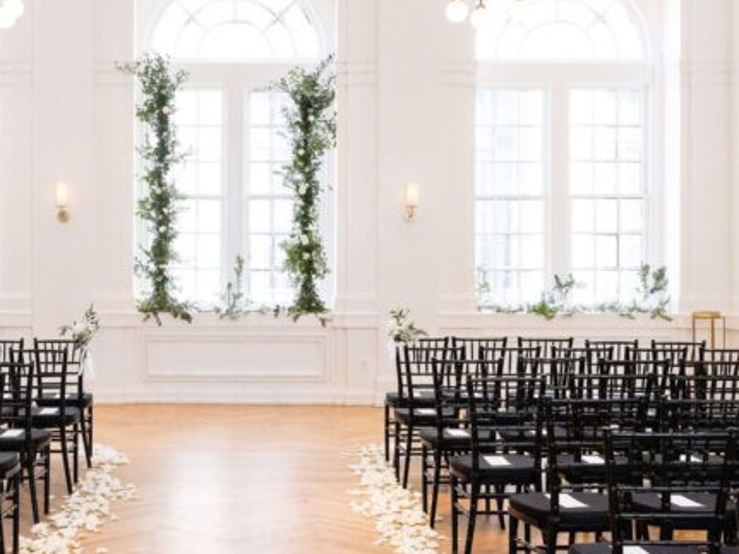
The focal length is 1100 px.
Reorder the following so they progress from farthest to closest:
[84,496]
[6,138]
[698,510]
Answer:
[6,138] > [84,496] > [698,510]

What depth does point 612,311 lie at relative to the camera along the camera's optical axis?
41.9ft

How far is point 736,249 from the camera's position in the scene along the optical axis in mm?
13021

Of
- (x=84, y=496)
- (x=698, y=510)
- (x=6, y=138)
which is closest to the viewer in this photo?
(x=698, y=510)

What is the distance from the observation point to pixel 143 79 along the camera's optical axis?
39.8ft

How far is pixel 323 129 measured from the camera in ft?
40.5

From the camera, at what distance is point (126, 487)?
23.9 feet

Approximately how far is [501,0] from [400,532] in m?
3.96

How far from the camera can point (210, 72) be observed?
12.6 metres

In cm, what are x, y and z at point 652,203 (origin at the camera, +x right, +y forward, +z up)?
(326, 1357, 87)

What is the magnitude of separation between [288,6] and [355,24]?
1060mm

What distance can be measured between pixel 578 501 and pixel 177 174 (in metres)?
8.58

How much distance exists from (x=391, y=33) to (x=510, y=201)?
99.0 inches

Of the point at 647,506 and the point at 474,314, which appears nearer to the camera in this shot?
the point at 647,506

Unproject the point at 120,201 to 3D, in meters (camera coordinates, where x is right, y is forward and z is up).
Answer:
(-2.77, 12.01, 0.84)

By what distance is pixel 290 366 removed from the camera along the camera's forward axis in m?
12.1

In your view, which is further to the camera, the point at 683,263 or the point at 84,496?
the point at 683,263

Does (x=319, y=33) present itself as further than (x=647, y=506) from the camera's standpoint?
Yes

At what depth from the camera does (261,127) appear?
1274cm

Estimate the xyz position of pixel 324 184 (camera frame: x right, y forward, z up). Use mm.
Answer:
(-529, 12656, 1060)

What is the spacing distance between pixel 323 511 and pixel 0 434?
209 cm

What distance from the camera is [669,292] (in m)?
13.3

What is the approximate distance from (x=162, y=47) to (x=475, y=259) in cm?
439
